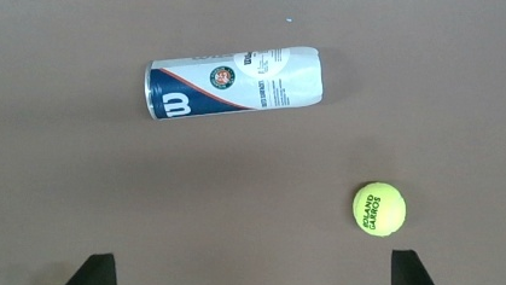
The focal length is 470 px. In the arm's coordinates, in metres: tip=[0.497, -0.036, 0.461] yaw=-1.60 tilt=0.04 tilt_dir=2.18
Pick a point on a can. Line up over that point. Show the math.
Can: pixel (278, 77)
Where the gripper would land: (284, 91)
Gap right in the picture ~ -0.006 m
Gap up in the picture ~ 0.017 m
Picture right, in the arm's axes = (cos(yaw), sin(yaw)) = (cos(-1.60), sin(-1.60)) = (-0.029, -1.000)
Picture up, in the arm's axes = (-sin(yaw), cos(yaw)) = (1.000, -0.029)
Move = gap right * picture right + gap up * picture up = -0.006 * (-0.029, -1.000) + 0.017 * (1.000, -0.029) = (0.017, 0.006) m
Goal = tip + move = (0.497, -0.036) + (0.017, 0.006) = (0.514, -0.030) m
Length of the move = sqrt(0.017**2 + 0.006**2) = 0.018 m
Lined up before the move (within 0.02 m)? 0.018 < 0.02, so yes
